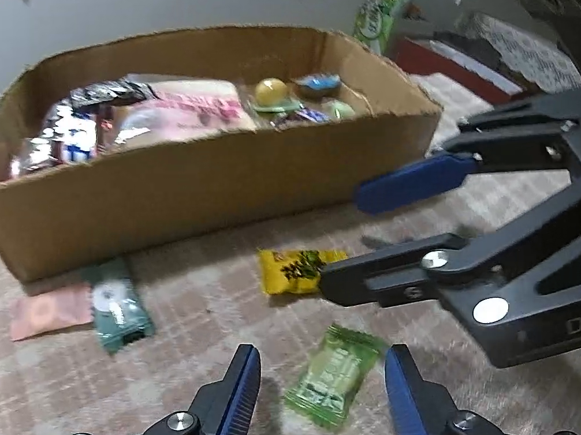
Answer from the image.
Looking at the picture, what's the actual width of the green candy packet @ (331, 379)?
2.4 cm.
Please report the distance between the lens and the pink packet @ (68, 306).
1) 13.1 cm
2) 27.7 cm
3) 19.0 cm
1)
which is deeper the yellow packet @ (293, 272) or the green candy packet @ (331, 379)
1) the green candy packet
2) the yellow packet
2)
